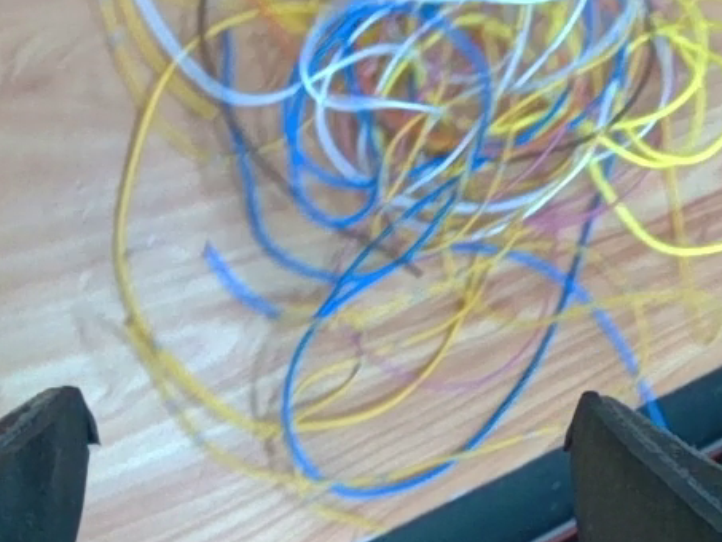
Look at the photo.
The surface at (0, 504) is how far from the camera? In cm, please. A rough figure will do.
Around 11 cm.

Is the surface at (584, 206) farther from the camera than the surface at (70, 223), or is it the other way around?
The surface at (584, 206) is further away.

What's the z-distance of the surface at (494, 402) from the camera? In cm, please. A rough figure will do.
37 cm, roughly.

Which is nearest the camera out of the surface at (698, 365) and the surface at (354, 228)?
The surface at (354, 228).

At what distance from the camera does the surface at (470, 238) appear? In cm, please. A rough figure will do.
Depth: 37 cm.

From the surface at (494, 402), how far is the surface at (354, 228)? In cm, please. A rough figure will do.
Close to 8 cm.

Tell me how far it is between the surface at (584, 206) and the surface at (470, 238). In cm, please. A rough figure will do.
About 5 cm apart.

